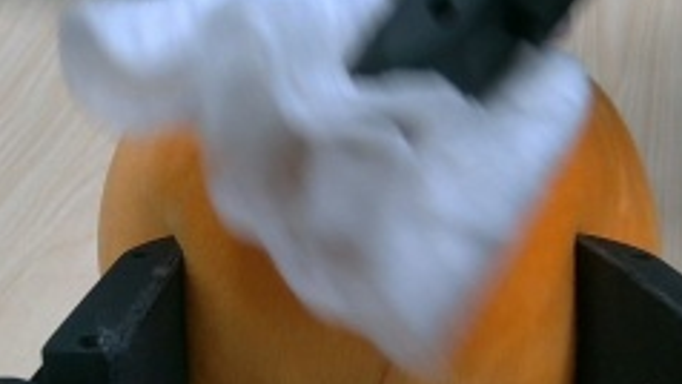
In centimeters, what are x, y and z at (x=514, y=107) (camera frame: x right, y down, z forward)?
(2.2, -1.1, 8.1)

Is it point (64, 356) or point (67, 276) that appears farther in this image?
point (67, 276)

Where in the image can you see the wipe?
(351, 164)

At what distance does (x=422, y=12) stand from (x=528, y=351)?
0.04m

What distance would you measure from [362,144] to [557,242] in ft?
0.12

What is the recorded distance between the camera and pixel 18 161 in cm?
24.2

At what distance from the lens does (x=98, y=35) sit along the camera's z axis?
2.49 inches

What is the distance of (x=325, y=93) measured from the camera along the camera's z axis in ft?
0.23

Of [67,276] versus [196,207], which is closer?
[196,207]

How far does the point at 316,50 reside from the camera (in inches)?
2.70

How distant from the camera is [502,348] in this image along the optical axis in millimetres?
76

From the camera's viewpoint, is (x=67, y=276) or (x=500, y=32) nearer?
(x=500, y=32)

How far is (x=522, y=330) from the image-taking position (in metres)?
0.08

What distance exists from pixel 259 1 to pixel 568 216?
54 millimetres

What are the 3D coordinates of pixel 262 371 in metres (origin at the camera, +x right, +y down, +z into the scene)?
(-0.010, 0.023, 0.078)

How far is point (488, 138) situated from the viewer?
0.255ft

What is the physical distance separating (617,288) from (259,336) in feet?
0.15

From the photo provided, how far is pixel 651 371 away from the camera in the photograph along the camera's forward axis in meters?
0.07
